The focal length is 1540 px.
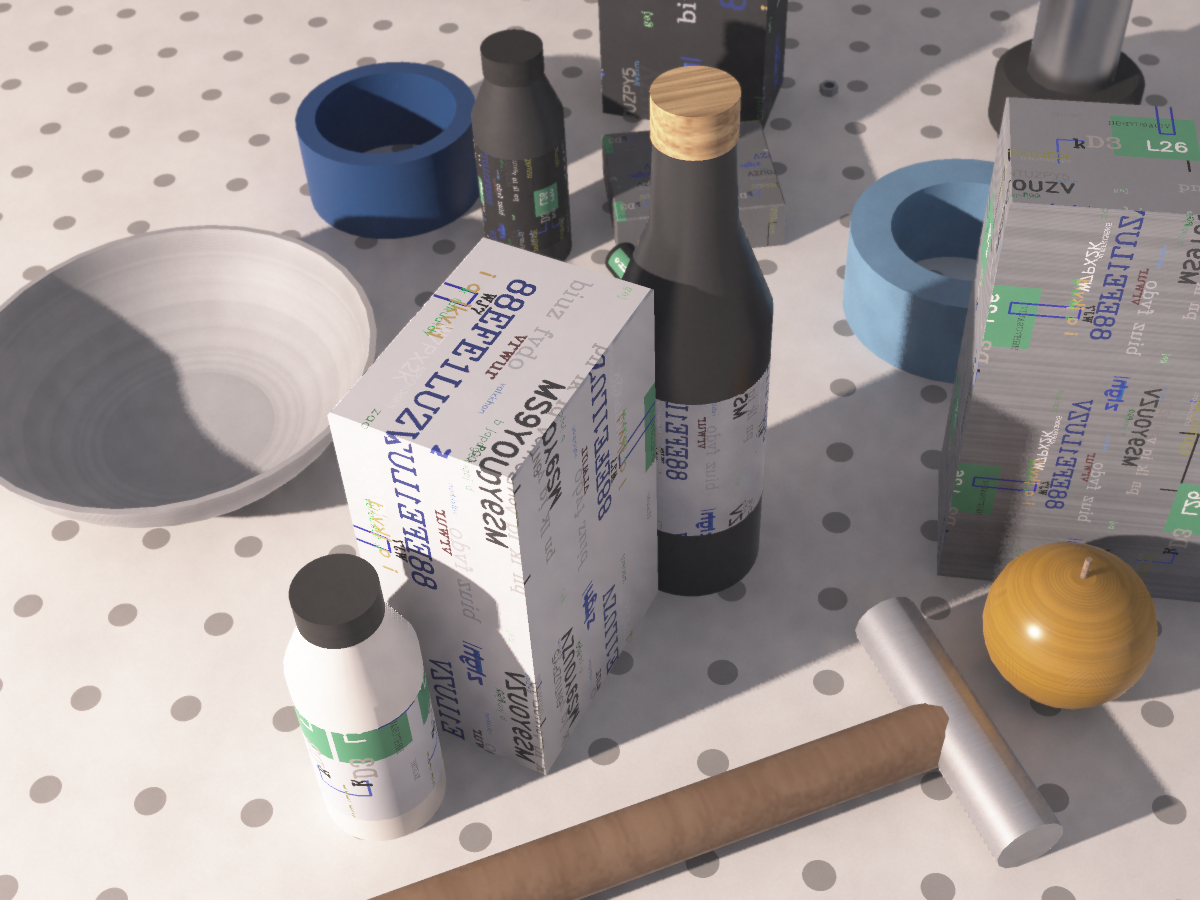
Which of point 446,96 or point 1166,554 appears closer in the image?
point 1166,554

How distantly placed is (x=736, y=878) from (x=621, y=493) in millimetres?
147

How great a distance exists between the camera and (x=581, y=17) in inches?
38.32

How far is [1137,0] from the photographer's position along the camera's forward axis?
0.96 m

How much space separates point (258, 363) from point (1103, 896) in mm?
451

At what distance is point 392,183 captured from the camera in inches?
31.51

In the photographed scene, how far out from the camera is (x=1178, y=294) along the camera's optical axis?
0.53 m

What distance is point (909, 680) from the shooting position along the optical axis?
23.33 inches

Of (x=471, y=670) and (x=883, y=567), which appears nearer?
(x=471, y=670)

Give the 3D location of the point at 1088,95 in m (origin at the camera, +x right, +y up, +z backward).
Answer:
(0.265, 0.193, -0.835)

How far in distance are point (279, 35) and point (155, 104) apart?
0.10 metres

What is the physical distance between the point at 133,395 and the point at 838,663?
0.36 meters

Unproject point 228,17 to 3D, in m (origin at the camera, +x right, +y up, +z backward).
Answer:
(-0.239, 0.278, -0.989)

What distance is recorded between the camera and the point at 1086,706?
586 millimetres

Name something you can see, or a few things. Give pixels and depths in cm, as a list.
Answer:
- bottle (521, 148): 74.5 cm

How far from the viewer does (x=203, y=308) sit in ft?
2.51

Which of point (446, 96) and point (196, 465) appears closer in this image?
point (196, 465)

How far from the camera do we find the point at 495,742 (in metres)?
0.59
